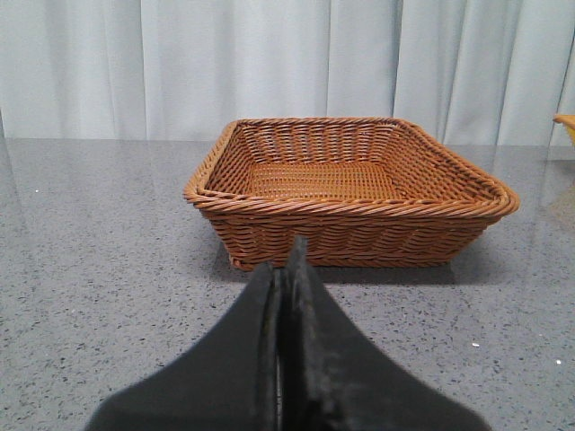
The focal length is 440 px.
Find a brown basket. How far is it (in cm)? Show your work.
Pixel: (350, 203)
Edge pixels: (184, 196), (509, 188)
Size in the image = sqrt((509 - 184)**2 + (196 - 188)**2) = 325 px
Real size ~ 23.8 cm
Distance = focal length * real size / size in the image = 440 * 23.8 / 325 = 32.2 cm
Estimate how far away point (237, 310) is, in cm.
9.3
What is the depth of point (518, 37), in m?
0.735
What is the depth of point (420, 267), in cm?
35.0
